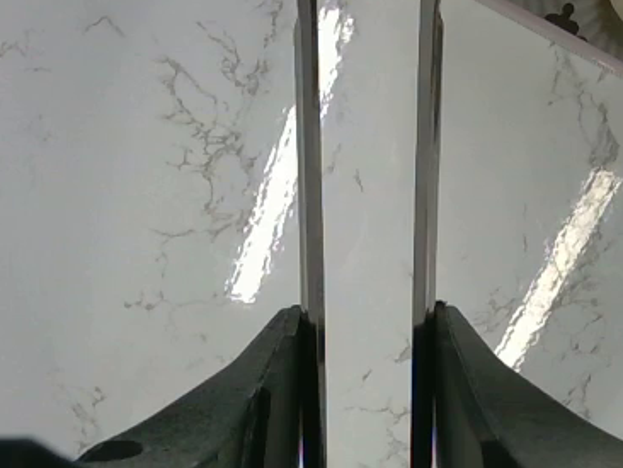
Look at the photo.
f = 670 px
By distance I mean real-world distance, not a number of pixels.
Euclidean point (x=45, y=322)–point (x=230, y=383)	25.0 cm
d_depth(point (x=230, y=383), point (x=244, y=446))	2.4 cm
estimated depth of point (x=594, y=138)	25.1 cm
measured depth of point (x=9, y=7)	27.2 cm
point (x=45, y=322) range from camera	32.3 cm
